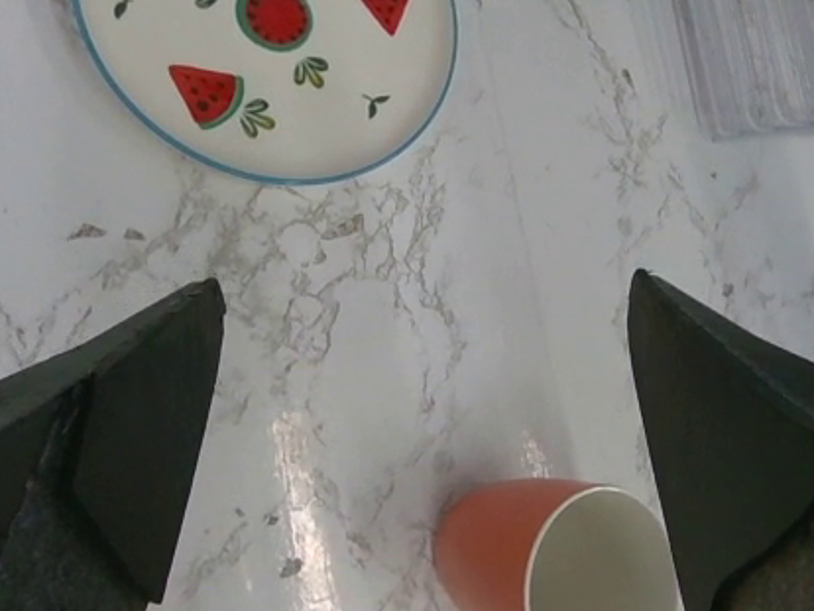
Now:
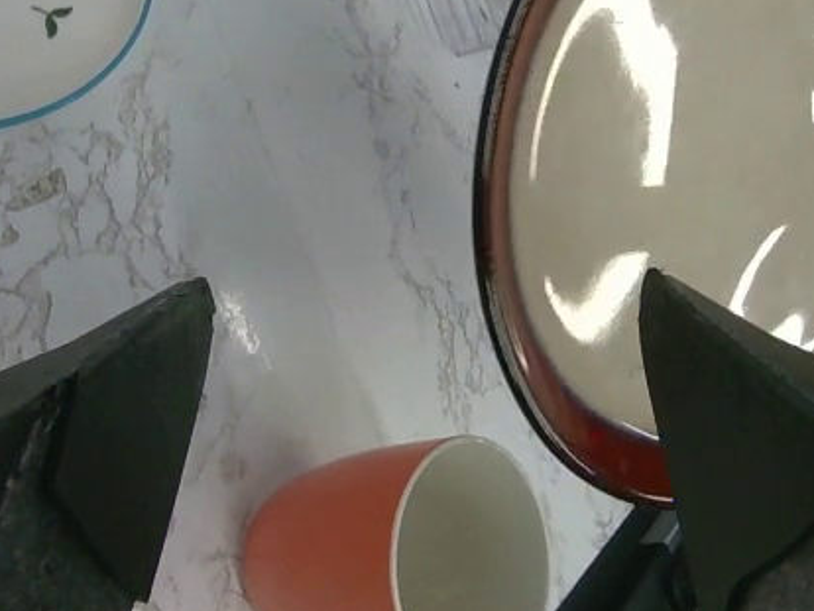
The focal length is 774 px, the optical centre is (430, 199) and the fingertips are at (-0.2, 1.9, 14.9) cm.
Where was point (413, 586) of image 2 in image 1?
[544, 600]
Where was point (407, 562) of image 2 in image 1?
[541, 579]
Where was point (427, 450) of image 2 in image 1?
[570, 493]
